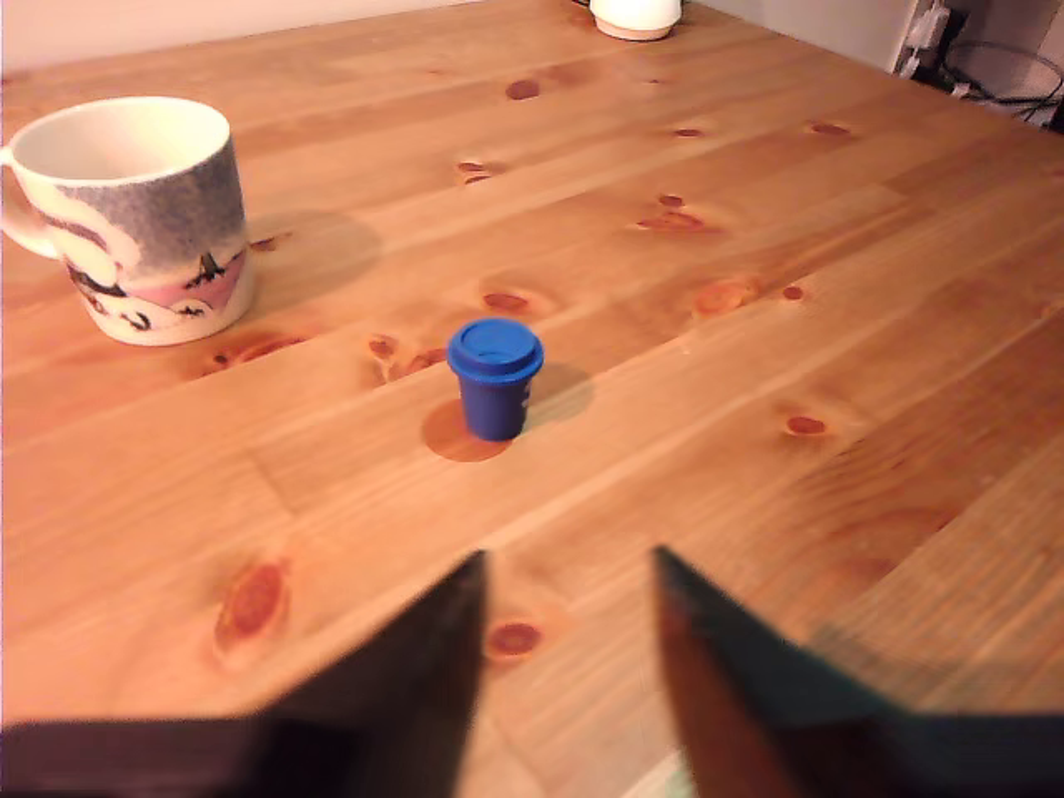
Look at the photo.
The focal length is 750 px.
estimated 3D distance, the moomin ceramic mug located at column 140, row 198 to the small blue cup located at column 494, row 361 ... 147 millimeters.
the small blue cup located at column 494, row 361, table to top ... 43 millimeters.
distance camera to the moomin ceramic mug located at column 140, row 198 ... 283 millimeters.
